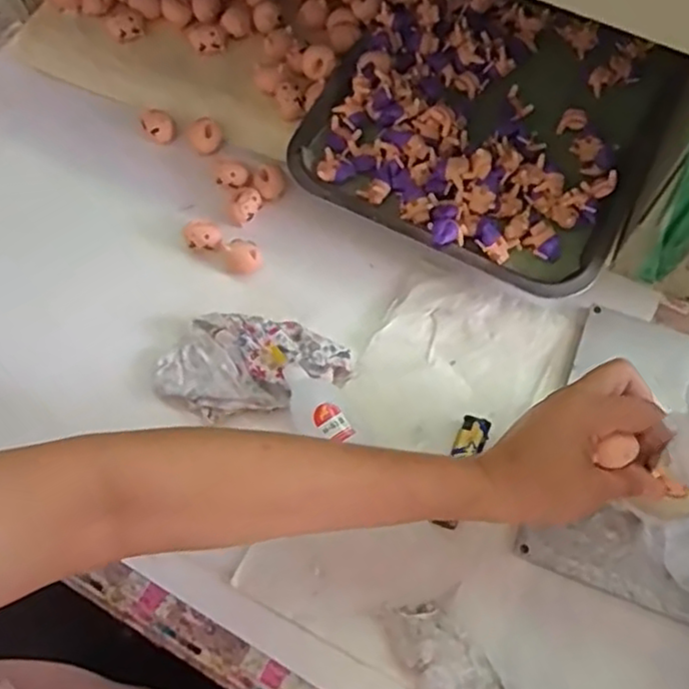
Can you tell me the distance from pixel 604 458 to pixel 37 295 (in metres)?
0.42

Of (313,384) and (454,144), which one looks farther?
(454,144)

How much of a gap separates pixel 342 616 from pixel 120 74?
0.49 m

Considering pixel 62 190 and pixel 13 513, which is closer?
pixel 13 513

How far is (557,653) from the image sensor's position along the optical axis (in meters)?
0.45

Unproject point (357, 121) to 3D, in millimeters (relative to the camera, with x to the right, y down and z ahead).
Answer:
(10, -183, 580)

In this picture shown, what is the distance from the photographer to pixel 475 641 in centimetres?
44.2

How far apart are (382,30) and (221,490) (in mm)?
433

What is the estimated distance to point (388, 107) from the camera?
57.7 centimetres

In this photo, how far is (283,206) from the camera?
57.5 cm

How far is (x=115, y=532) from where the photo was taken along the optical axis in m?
0.34

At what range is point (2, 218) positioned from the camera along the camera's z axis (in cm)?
56.6

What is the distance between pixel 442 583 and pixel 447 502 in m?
0.09

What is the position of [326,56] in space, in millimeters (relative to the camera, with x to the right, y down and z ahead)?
(-14, -237, 583)

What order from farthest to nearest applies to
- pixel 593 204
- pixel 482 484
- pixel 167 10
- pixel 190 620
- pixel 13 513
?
pixel 167 10 > pixel 593 204 > pixel 190 620 > pixel 482 484 > pixel 13 513

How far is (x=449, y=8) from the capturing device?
0.62 m

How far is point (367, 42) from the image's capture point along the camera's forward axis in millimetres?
604

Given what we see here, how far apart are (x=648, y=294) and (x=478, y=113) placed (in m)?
0.21

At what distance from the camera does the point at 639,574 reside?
45.5 centimetres

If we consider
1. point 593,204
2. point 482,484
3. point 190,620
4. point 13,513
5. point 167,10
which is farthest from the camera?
point 167,10

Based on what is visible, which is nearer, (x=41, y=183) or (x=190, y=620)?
(x=190, y=620)

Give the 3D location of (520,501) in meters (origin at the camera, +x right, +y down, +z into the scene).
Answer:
(0.102, 0.091, 0.399)

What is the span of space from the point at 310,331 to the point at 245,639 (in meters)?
0.22
